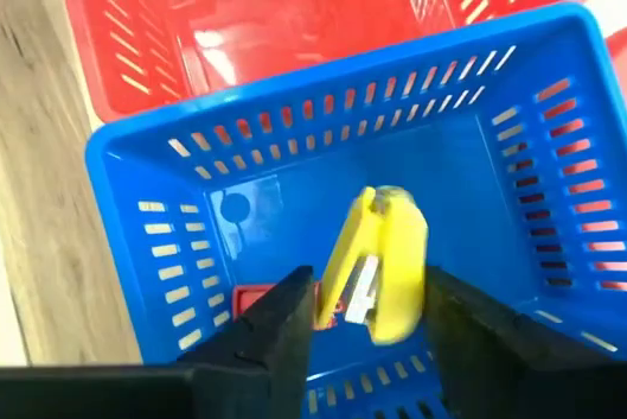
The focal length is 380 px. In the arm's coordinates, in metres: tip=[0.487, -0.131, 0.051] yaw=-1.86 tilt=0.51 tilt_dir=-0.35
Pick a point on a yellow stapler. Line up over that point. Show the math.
Yellow stapler: pixel (378, 255)
Where the gripper would land: (373, 278)
Offset right in the image ≈ 0.000 m
Offset up in the image ≈ 0.005 m
Image right, in the arm's axes = (cos(yaw), sin(yaw)) = (cos(-1.86), sin(-1.86)) = (-0.285, -0.958)
Image up, in the arm's axes = (-sin(yaw), cos(yaw)) = (0.958, -0.285)
Move = offset right × image right + offset up × image up = 0.000 × (-0.285, -0.958) + 0.005 × (0.958, -0.285) = (0.005, -0.001) m
New position = tip + move = (0.487, -0.131) + (0.005, -0.001) = (0.492, -0.132) m
Length of the move = √(0.005² + (-0.001)²) = 0.005 m
Lined up before moving (within 0.02 m)? 0.005 < 0.02, so yes
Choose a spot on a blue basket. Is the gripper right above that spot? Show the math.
Blue basket: pixel (565, 190)
Where the gripper would land: (373, 278)
Offset right in the image ≈ 0.072 m
Offset up in the image ≈ 0.031 m
Image right, in the arm's axes = (cos(yaw), sin(yaw)) = (cos(-1.86), sin(-1.86)) = (-0.285, -0.958)
Image up, in the arm's axes = (-sin(yaw), cos(yaw)) = (0.958, -0.285)
Move = offset right × image right + offset up × image up = 0.072 × (-0.285, -0.958) + 0.031 × (0.958, -0.285) = (0.009, -0.078) m
New position = tip + move = (0.487, -0.131) + (0.009, -0.078) = (0.496, -0.209) m
Length of the move = √(0.009² + (-0.078)²) = 0.079 m
Lined up (within 0.02 m)? 0.079 ≥ 0.02, so no
